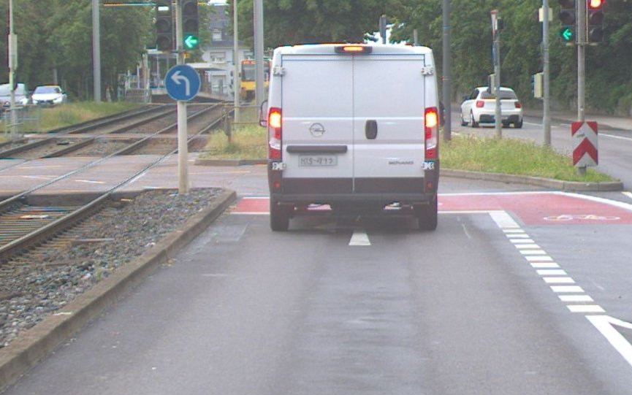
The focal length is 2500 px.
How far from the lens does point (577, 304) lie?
19.2 meters

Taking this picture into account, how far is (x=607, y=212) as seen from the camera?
3355 centimetres

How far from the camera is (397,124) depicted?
1138 inches

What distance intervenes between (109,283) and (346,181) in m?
9.13

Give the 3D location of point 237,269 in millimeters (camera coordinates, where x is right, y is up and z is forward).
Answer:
(-723, -660, 23240)

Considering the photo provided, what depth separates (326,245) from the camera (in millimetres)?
26835

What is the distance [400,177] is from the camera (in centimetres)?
2893

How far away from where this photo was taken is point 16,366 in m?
13.6

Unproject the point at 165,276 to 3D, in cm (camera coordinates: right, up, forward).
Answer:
(-132, -69, 2209)

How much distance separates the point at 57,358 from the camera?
1485 centimetres

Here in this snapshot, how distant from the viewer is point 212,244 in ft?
88.8

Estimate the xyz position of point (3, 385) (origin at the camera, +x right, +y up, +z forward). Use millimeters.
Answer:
(-1593, -957, 12865)

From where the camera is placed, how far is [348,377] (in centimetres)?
1432

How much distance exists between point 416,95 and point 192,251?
187 inches
